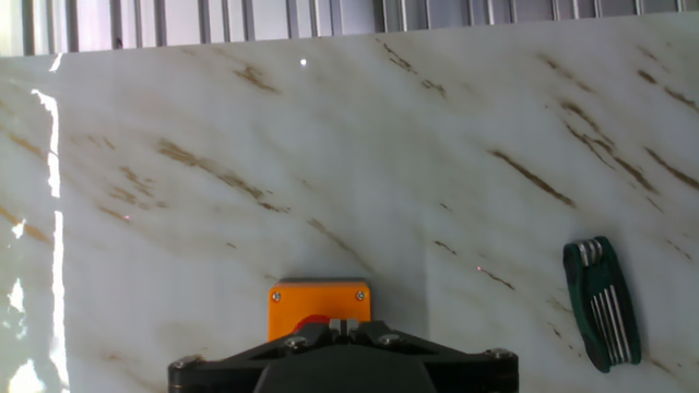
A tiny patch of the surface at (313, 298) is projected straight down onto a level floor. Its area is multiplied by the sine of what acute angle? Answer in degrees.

approximately 85°

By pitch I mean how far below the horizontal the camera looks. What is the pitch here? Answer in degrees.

approximately 87°

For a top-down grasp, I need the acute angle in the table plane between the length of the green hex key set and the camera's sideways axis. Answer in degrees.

approximately 78°

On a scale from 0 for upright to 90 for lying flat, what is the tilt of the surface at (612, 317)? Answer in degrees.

approximately 84°

